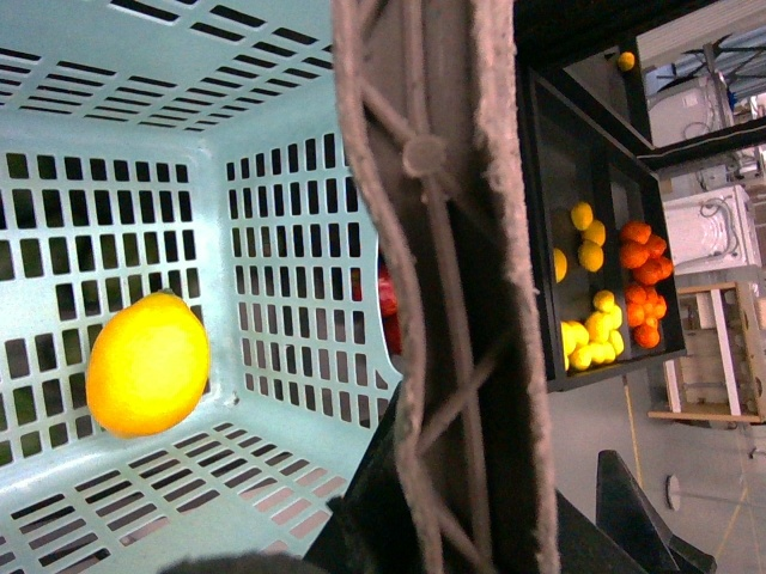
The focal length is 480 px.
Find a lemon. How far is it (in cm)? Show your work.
Position in the image: (150, 358)
Edge pixels: (116, 316), (177, 421)
Span in the image = sqrt((177 - 116)**2 + (421 - 316)**2) = 121 px
Actual span ~ 6.9 cm
Distance = focal length * actual span / span in the image = 480 * 6.9 / 121 = 27.4 cm
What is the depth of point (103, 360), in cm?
25.2
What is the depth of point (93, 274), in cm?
27.9
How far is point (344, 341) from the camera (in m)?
0.294
